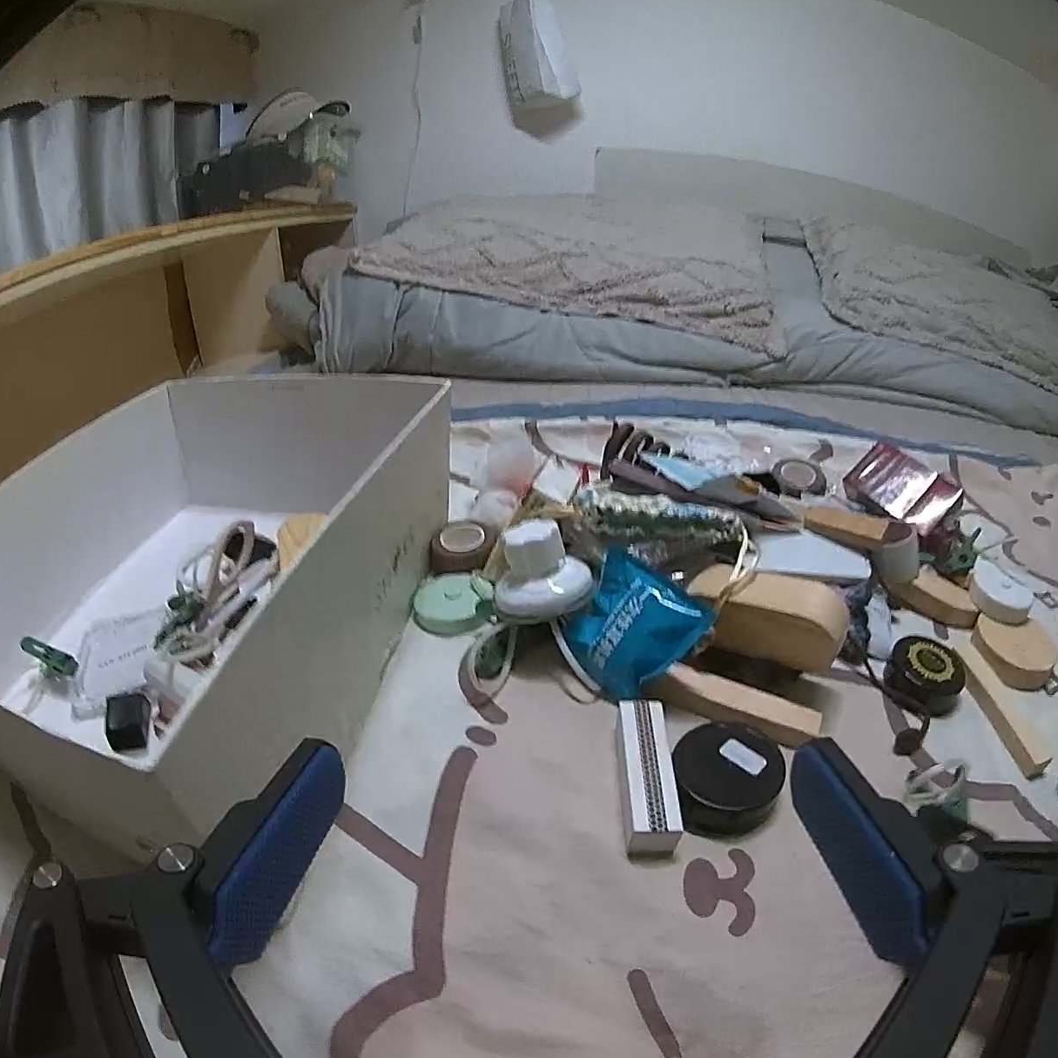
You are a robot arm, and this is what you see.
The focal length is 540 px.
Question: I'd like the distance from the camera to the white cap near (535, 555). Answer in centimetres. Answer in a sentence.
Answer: The white cap near (535, 555) appears at a camera distance of 25.6 cm.

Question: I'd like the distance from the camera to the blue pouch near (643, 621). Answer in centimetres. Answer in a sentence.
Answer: The blue pouch near (643, 621) appears at a camera distance of 24.0 cm.

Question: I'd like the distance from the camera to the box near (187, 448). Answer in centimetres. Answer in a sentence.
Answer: The box near (187, 448) appears at a camera distance of 36.4 cm.

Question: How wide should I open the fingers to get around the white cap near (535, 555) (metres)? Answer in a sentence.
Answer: The real width of the white cap near (535, 555) is roughly 0.029 m.

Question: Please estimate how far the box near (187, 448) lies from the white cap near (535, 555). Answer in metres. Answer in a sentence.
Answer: The vector from the box near (187, 448) to the white cap near (535, 555) has a length of 0.342 m.

